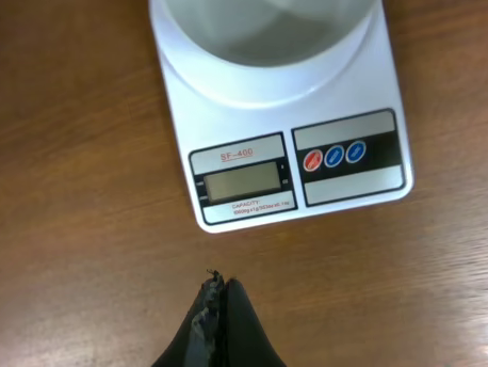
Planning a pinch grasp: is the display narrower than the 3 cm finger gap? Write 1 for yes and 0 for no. 1
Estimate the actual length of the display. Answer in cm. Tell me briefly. 5.2 cm, roughly.
